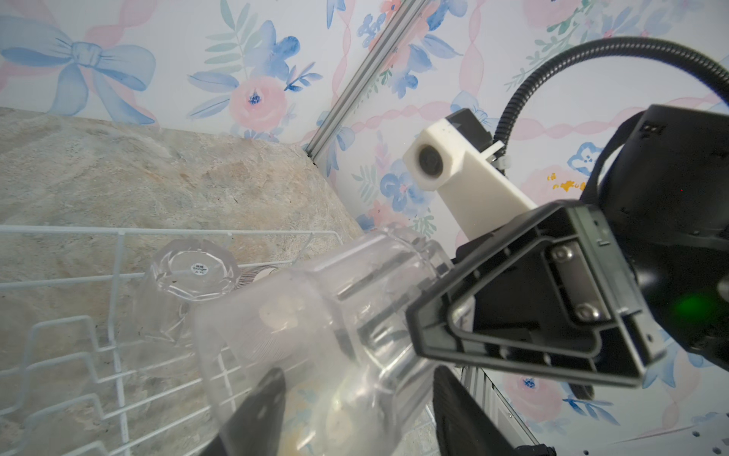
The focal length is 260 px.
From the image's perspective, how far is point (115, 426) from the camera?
21.1cm

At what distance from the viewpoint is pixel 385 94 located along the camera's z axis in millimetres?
677

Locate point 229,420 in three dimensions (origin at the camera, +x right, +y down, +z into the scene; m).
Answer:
(-0.035, 0.047, 0.069)

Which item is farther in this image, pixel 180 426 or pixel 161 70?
pixel 161 70

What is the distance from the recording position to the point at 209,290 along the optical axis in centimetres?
21.2

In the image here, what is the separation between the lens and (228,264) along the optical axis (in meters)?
0.24

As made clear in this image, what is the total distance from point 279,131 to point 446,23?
46.1 cm

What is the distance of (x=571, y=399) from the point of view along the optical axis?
594 mm

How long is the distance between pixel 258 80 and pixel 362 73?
0.940 ft

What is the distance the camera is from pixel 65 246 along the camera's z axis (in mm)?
258

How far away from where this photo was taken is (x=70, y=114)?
351 millimetres

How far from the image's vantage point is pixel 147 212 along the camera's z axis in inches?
13.11

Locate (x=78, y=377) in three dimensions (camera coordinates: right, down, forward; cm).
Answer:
(-23.6, 11.2, 21.3)

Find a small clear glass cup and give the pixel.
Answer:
(316, 316)

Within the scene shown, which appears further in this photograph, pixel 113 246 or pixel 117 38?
pixel 117 38

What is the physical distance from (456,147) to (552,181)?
1.729ft

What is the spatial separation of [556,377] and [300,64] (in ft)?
2.07

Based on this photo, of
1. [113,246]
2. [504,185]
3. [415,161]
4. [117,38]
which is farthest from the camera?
[117,38]
